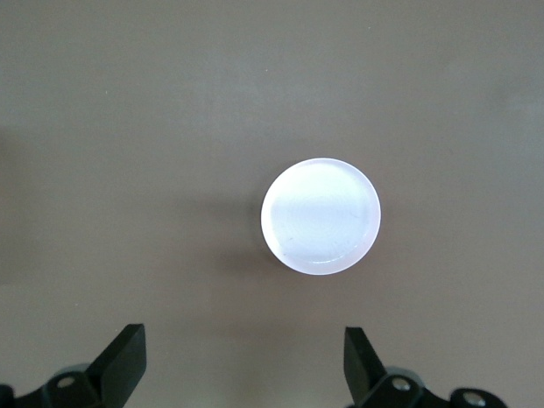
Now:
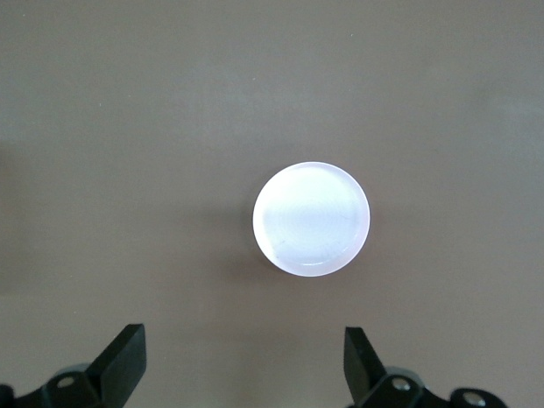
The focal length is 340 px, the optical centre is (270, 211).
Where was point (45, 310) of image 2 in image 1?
[45, 302]
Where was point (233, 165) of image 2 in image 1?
[242, 158]
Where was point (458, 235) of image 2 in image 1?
[469, 237]
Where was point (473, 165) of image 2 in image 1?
[487, 166]
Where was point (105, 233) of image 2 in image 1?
[109, 225]
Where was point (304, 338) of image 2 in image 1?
[308, 337]
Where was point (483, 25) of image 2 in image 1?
[505, 22]
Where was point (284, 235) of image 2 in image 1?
[292, 232]
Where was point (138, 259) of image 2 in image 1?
[142, 253]
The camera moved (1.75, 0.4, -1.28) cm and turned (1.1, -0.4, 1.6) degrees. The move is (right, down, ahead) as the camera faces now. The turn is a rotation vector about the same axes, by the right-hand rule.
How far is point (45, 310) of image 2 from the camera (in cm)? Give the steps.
Match in image 1: (45, 302)
Lens distortion: small
Corrected for the turn = (45, 302) rotated by (-1.1, 0.4, -1.6) degrees = (50, 315)
Disparity in x = 50 - 45 = 5 px, too small to triangulate
Depth by eye ~ 57.6 cm
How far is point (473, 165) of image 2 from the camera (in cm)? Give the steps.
Match in image 1: (487, 166)
Lens distortion: small
Corrected for the turn = (487, 166) rotated by (-1.1, 0.4, -1.6) degrees = (489, 166)
Disparity in x = 489 - 473 = 16 px
Pixels from centre = 489 - 270 = 219 px
Depth = (focal length * move right - pixels from centre * move ahead) / disparity = (340 * 1.75 - 219 * (-1.28)) / 16 = (595 - (-280.32)) / 16 = 875.32 / 16 = 54.7 cm
